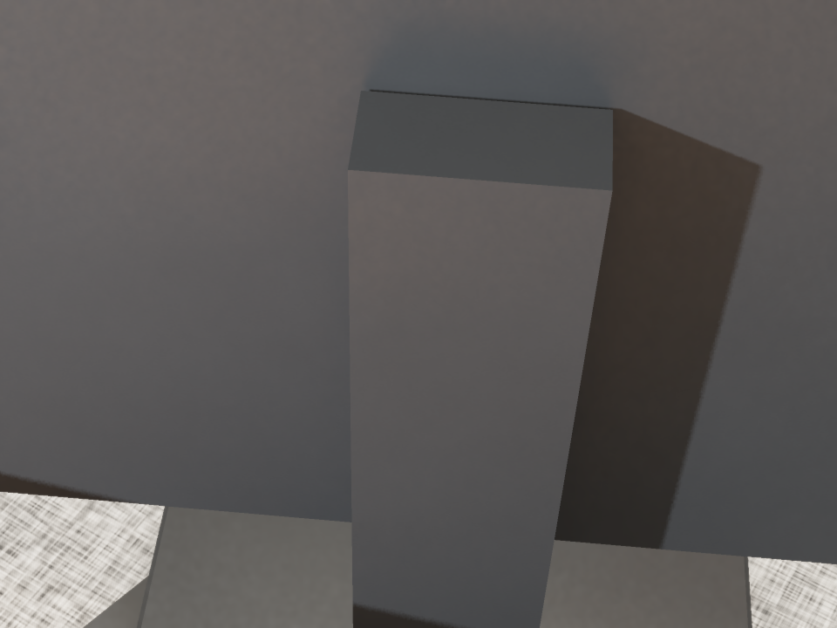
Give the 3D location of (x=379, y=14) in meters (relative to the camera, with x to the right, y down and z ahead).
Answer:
(-0.008, -0.063, 0.329)

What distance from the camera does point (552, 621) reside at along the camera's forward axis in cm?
56.5

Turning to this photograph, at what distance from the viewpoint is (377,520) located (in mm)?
425

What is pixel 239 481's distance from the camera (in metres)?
0.464

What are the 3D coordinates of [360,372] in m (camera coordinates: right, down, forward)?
(-0.014, 0.014, 0.377)

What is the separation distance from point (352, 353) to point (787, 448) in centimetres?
13.2

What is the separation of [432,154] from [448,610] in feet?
0.573

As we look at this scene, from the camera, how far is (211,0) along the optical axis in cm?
33.0

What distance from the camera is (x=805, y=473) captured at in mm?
437

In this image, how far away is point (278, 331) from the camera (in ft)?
1.345

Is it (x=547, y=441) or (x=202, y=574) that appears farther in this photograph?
(x=202, y=574)

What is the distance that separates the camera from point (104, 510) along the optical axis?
1.980ft

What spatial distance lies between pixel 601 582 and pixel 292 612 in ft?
0.371

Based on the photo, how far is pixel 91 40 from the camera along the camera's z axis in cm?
34.1

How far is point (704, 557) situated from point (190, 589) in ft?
0.622

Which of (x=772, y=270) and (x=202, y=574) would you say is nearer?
(x=772, y=270)

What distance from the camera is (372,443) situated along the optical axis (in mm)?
399

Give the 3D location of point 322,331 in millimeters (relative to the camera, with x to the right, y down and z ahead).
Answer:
(-25, 5, 409)

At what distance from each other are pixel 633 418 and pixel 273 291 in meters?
0.104

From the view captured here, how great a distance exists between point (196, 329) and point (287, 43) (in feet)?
0.335
